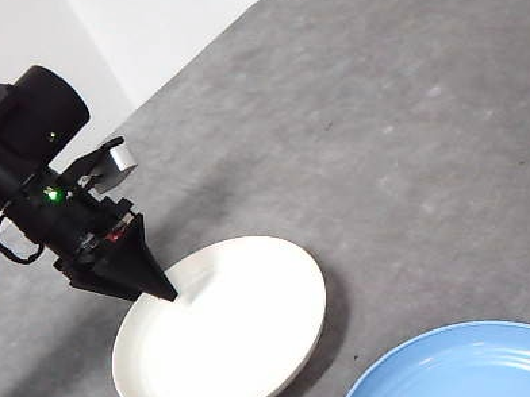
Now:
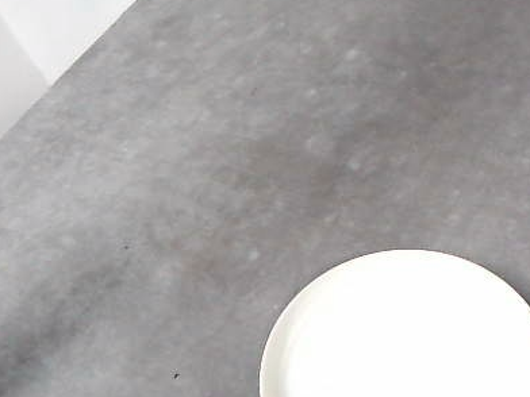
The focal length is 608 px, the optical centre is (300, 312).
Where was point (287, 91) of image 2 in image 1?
[362, 127]
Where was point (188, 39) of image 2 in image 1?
[267, 72]
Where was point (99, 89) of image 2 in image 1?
[175, 120]
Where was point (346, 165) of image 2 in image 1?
[420, 207]
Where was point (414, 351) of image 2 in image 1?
out of view
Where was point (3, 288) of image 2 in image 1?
[60, 313]
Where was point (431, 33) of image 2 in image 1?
[523, 70]
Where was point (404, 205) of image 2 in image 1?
[481, 255]
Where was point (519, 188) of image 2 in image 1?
out of view
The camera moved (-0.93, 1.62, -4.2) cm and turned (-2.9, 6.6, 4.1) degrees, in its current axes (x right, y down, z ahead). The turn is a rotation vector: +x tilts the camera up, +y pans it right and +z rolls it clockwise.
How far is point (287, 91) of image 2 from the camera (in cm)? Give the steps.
In image 1: (362, 127)
Lens distortion: small
Without the rotation = (362, 127) rotated by (2.9, -6.6, -4.1) degrees = (278, 92)
Disparity in x = 278 - 287 = -9 px, too small to triangulate
Depth: about 69.4 cm
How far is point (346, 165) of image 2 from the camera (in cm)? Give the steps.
In image 1: (420, 207)
Lens distortion: small
Without the rotation = (420, 207) rotated by (2.9, -6.6, -4.1) degrees = (341, 171)
Disparity in y = 171 - 165 = 6 px, too small to triangulate
Depth: about 60.0 cm
